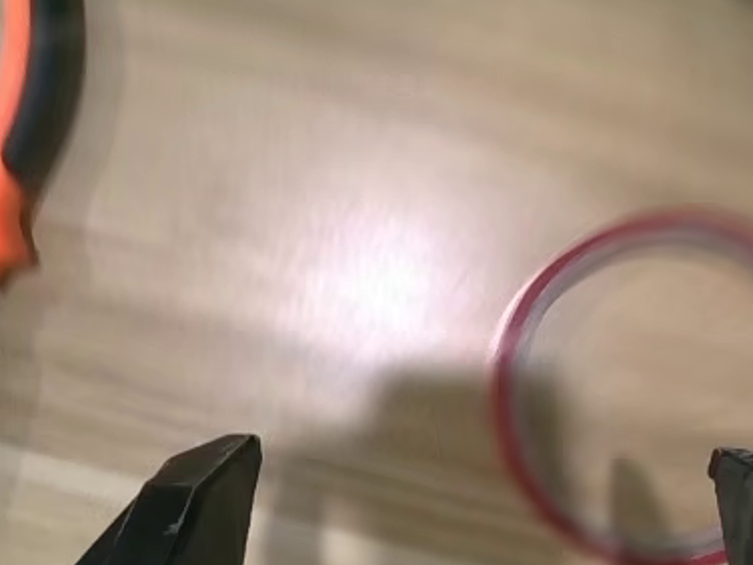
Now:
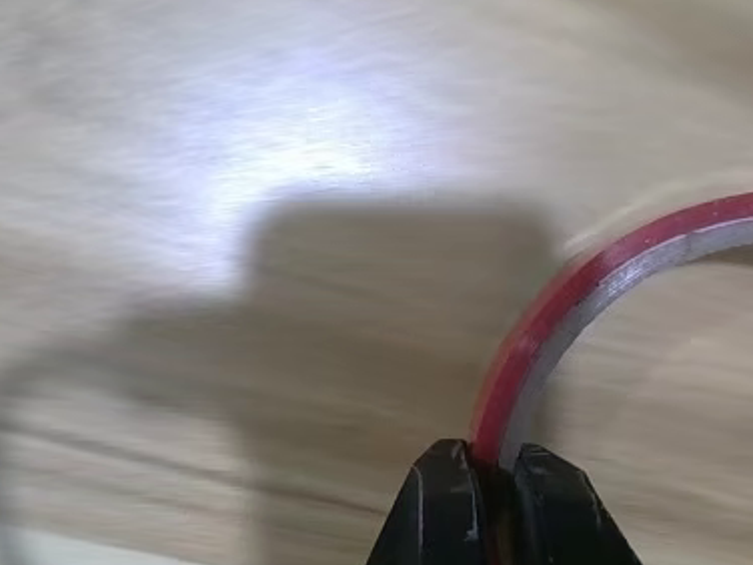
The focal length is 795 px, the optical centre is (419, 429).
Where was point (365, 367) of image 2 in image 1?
[409, 392]
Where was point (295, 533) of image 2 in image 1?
[362, 502]
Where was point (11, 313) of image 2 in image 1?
[190, 356]
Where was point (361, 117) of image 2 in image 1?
[408, 234]
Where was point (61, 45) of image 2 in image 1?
[228, 196]
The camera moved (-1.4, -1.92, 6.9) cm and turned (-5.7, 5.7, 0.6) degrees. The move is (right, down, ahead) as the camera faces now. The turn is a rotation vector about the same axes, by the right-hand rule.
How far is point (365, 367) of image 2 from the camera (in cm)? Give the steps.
Same point in image 1: (409, 392)
Lens distortion: small
With the camera's turn undone = (409, 392) rotated by (5.7, -5.7, -0.6) degrees = (328, 312)
Parallax in y = 312 − 367 = -55 px
Pixels from centre = 312 − 429 = -117 px
Depth = (focal length × move down − pixels from centre × move ahead) ÷ parallax = (795 × (-1.92) − (-117) × 6.9) ÷ (-55) = (-1526.4 − (-807.3)) ÷ (-55) = -719.1 ÷ (-55) = 13.1 cm
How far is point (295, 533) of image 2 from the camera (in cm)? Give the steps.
Same point in image 1: (362, 502)
Lens distortion: small
With the camera's turn undone = (362, 502) rotated by (5.7, -5.7, -0.6) degrees = (282, 424)
Parallax in y = 424 − 533 = -109 px
Pixels from centre = 424 − 429 = -5 px
Depth = (focal length × move down − pixels from centre × move ahead) ÷ parallax = (795 × (-1.92) − (-5) × 6.9) ÷ (-109) = (-1526.4 − (-34.5)) ÷ (-109) = -1491.9 ÷ (-109) = 13.7 cm
